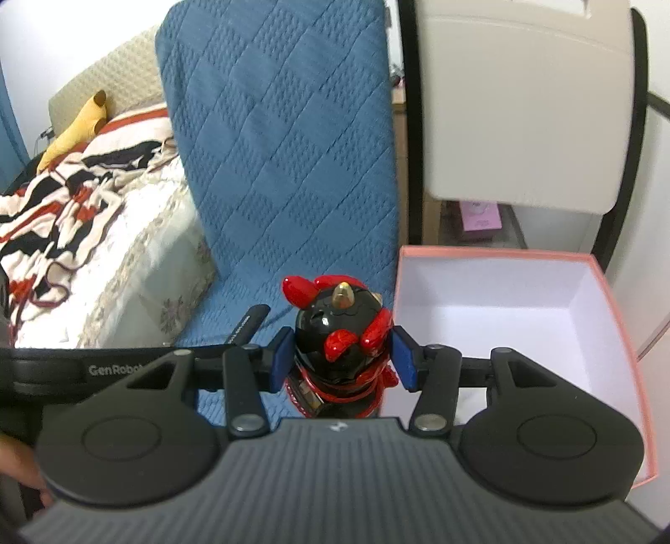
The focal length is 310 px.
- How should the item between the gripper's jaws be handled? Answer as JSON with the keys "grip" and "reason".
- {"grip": "gentle but secure", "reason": "its rounded, glossy surface could slip and its small protruding parts could get damaged"}
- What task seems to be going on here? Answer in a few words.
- Moving a figurine with a gripper
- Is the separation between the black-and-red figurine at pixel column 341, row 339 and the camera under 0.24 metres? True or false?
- True
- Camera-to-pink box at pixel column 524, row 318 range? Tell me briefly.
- About 0.419 metres.
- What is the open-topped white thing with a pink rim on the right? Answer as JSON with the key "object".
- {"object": "box"}
